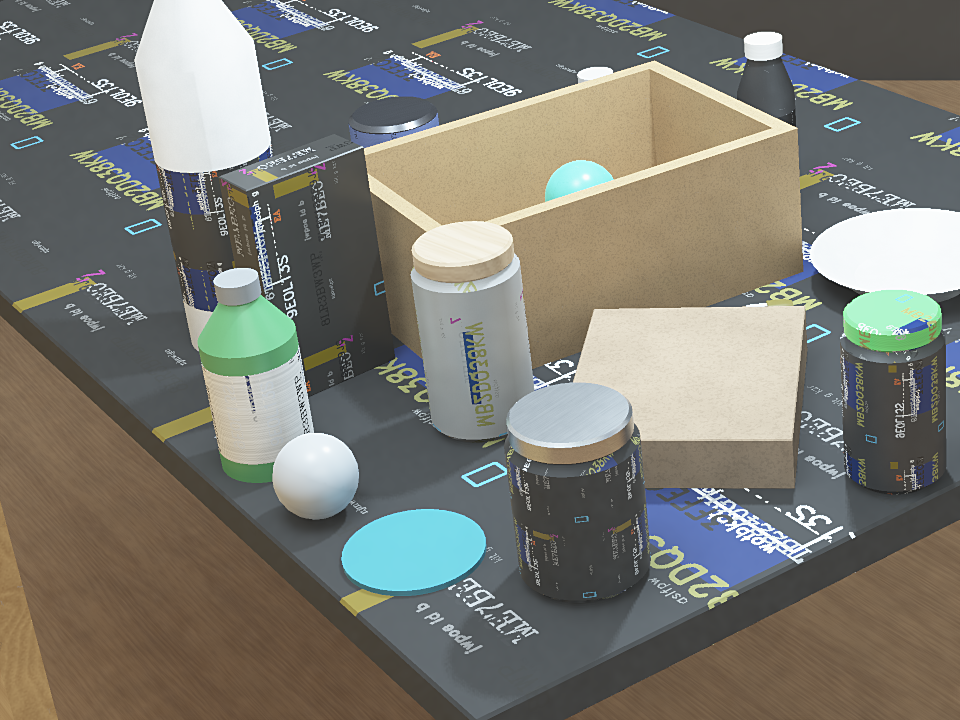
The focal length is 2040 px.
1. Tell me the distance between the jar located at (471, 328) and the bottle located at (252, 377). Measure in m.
roughly 0.15 m
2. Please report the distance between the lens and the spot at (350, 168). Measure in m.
roughly 1.45 m
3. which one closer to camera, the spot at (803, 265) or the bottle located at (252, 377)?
the bottle located at (252, 377)
